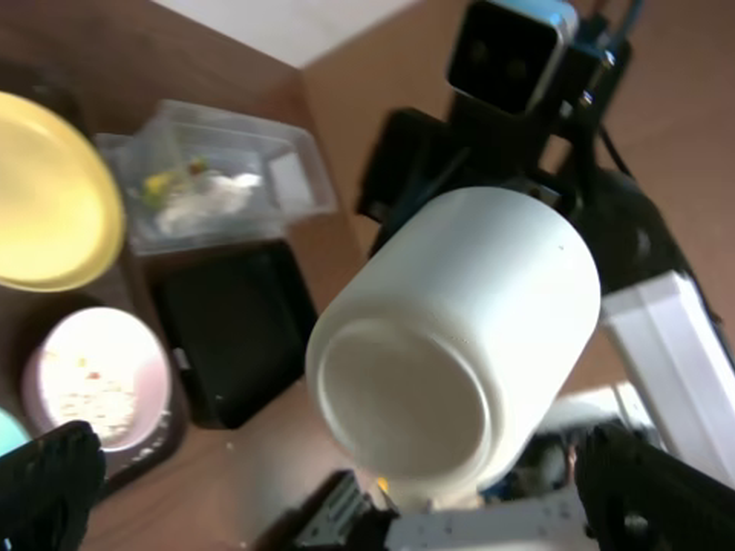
Camera-to-surface at (144, 400) range, in inches?
17.9
Tell me how far into the scene the surface at (233, 140) sits, measured from the camera. (Unit: inches)
26.8
I'd like the distance from the camera to the surface at (454, 427). (Unit: inches)
5.1
Need to know the nearer one: the surface at (372, 309) or the surface at (181, 285).
surface at (372, 309)
Please report the distance between the lens and the surface at (19, 267). (Unit: inches)
15.7
How much distance separates the camera from the surface at (132, 138), in inches?
20.6
